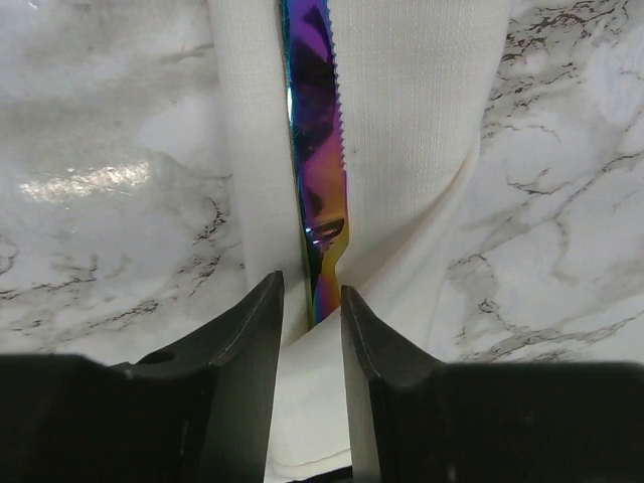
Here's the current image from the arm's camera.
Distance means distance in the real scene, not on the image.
What's the length of the vector from the point at (390, 29) to the point at (94, 166)? A rough figure will do.
Answer:
110 millimetres
Does the point at (155, 335) lie beyond 90 millimetres of the camera? Yes or no?
Answer:
Yes
Okay, the point at (185, 194) versus the point at (390, 29): which one's closer to the camera?
Answer:
The point at (390, 29)
Given 200 millimetres, is the point at (123, 102) nearer the camera than that? Yes or no?
Answer:
Yes
What's the camera depth reading for the point at (270, 386)? A rough figure will do.
Answer:
131 millimetres
